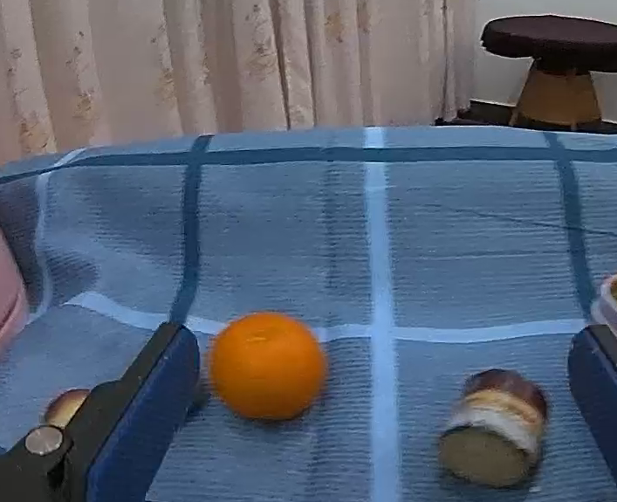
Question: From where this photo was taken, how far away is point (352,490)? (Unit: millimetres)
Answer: Around 181 mm.

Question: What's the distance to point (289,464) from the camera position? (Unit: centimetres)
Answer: Roughly 19.6 cm.

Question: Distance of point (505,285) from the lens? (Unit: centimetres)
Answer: It's 26.0 cm away.

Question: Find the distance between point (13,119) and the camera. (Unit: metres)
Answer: Depth: 0.886 m.

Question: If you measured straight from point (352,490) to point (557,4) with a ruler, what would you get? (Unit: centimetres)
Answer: 250.7 cm

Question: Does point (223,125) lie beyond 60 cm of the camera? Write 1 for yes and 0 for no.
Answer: 1

